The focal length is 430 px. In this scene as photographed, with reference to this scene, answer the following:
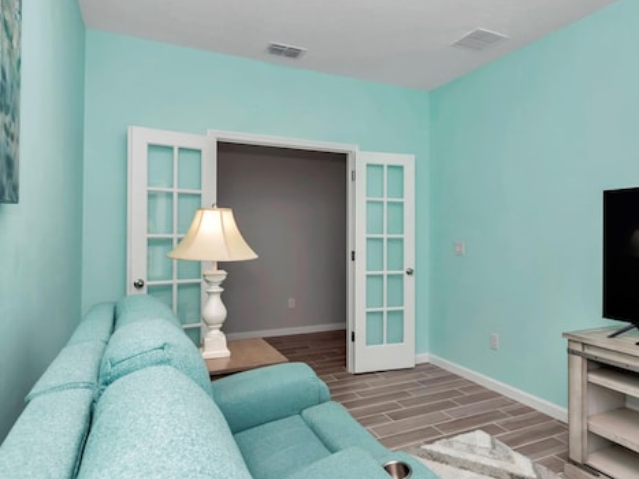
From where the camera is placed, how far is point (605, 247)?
2323mm

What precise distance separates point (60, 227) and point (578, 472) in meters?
2.96

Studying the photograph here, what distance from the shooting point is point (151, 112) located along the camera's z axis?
3379 mm

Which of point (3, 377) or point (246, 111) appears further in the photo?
point (246, 111)

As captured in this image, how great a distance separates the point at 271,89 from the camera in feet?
12.3

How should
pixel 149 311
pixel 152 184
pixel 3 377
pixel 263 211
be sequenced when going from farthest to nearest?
pixel 263 211
pixel 152 184
pixel 149 311
pixel 3 377

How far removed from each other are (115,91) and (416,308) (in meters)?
3.27

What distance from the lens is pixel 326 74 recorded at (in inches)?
154

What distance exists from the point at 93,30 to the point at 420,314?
3709mm

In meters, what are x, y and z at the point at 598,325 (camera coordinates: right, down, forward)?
(1.79, 0.55, 2.64)

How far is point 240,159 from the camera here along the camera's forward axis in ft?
17.9

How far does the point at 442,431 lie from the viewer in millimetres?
2800

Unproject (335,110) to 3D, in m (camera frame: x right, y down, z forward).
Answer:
(0.16, -1.22, 3.98)

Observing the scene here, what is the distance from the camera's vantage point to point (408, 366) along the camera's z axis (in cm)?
419

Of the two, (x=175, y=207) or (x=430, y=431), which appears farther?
(x=175, y=207)

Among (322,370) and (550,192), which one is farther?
(322,370)

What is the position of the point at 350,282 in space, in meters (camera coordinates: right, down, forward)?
(0.31, 0.41, 4.16)

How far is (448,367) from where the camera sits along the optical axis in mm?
4066

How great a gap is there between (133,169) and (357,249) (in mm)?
2018

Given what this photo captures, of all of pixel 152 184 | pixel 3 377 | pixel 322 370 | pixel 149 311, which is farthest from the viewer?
pixel 322 370

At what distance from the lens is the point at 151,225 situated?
3.32 meters

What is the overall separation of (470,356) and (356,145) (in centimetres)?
220

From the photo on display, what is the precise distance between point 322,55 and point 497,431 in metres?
3.10
